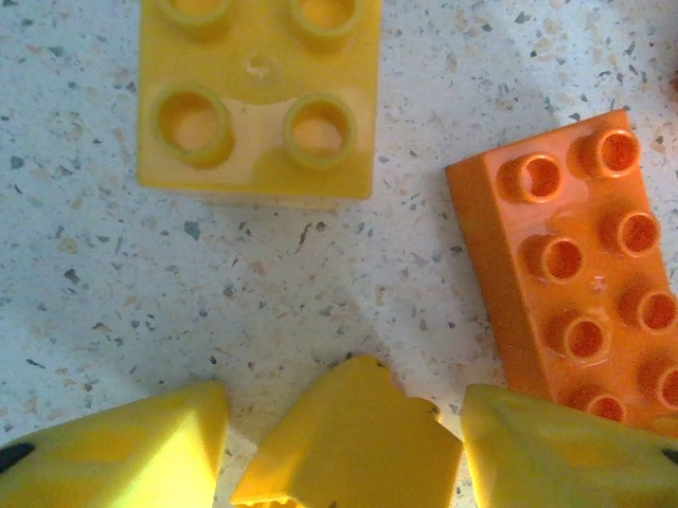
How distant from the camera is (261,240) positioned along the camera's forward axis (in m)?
0.093

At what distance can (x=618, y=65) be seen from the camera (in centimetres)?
9.9

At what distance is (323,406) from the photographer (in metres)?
0.080

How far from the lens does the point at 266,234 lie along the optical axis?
0.093 m

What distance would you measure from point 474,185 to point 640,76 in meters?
0.057

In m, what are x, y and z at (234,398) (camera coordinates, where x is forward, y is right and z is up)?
(0.095, -0.024, -0.033)

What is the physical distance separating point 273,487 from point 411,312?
0.047 meters

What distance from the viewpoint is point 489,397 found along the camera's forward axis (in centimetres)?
8.1

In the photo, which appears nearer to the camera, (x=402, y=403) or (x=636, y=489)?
(x=636, y=489)

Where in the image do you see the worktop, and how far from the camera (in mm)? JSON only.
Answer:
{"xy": [264, 286], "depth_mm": 94}

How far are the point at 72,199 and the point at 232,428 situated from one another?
62 millimetres

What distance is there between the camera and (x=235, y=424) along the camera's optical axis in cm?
9.5

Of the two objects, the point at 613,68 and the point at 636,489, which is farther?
the point at 613,68

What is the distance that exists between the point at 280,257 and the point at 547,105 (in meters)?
0.073

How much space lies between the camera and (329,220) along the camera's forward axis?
94 mm

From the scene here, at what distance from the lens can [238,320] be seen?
3.69 inches

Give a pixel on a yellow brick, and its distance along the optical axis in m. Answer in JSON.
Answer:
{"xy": [356, 449], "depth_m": 0.074}

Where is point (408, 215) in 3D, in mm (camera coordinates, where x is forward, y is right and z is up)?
(96, 16, 9)
